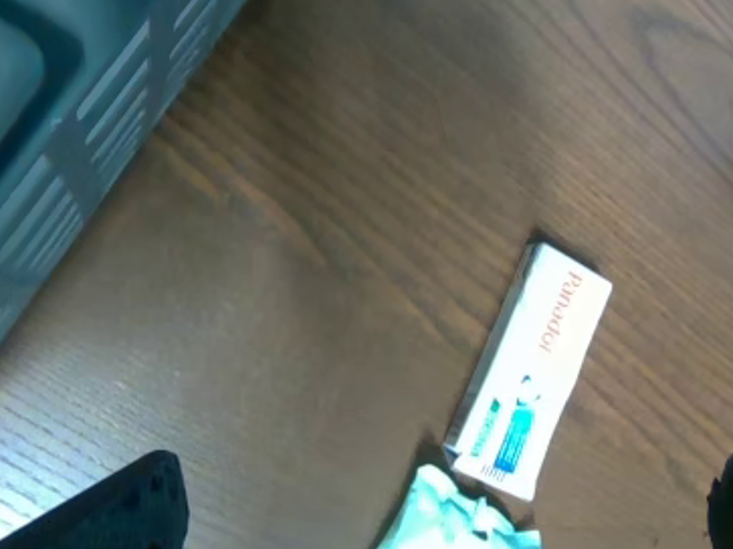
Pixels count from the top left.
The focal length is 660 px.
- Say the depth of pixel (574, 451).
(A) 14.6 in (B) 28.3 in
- A
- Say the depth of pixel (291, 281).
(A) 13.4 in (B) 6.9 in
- A
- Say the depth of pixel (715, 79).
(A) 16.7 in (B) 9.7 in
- A
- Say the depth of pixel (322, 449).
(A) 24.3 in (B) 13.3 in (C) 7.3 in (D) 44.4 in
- B
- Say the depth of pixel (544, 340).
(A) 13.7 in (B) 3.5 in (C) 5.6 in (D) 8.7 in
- A
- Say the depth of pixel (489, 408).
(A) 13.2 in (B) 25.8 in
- A
